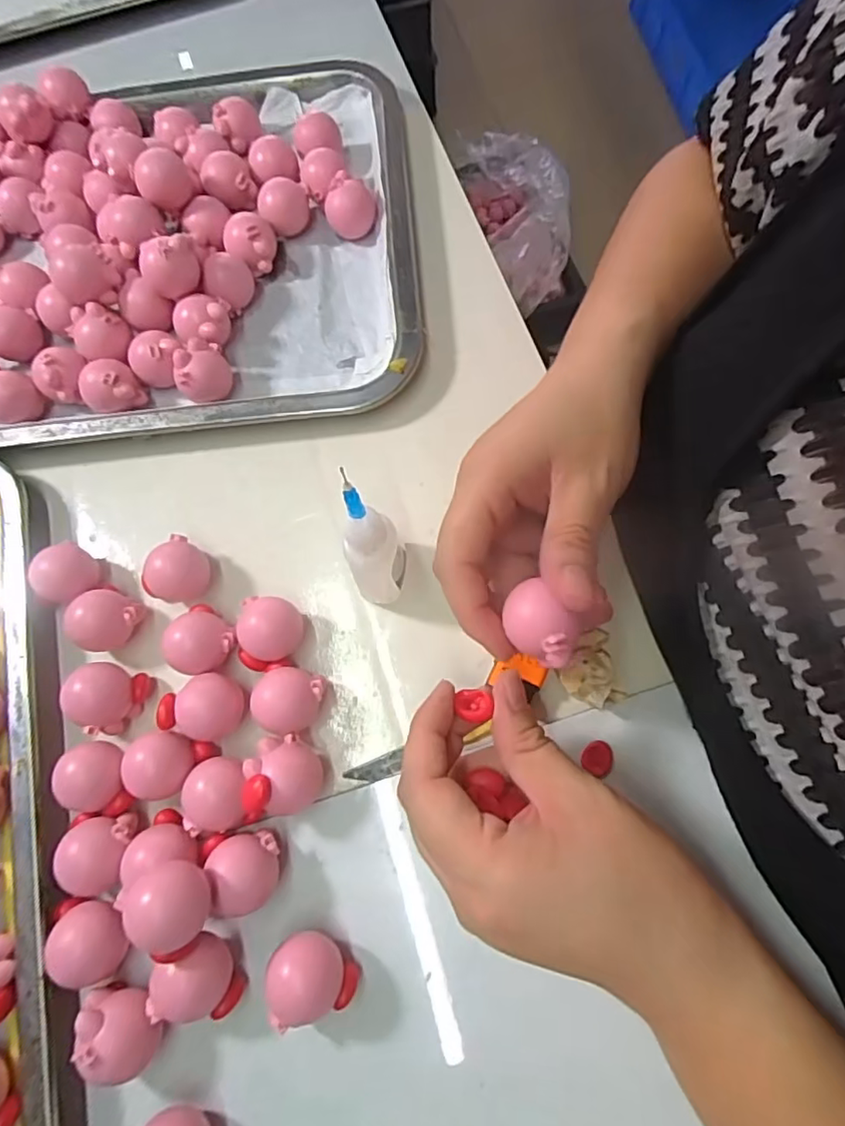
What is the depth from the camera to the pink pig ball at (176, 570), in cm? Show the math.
Edge pixels: (142, 570), (212, 570)
True span parallel to the image plane ≈ 3.5 cm
Span in pixels = 212 - 142 = 70 px
Focal length ≈ 580 px
Depth = focal length * true span / span in pixels = 580 * 3.5 / 70 = 29.0 cm
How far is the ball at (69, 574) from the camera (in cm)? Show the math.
Edge pixels: (36, 595), (99, 560)
True span parallel to the image plane ≈ 3.6 cm
Span in pixels = sqrt((99 - 36)^2 + (595 - 560)^2) = 72 px
Depth = focal length * true span / span in pixels = 580 * 3.6 / 72 = 29.0 cm
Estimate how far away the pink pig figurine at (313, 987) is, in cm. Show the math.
Edge pixels: (310, 929), (310, 1025)
True span parallel to the image plane ≈ 3.7 cm
Span in pixels = 1025 - 929 = 96 px
Depth = focal length * true span / span in pixels = 580 * 3.7 / 96 = 22.4 cm
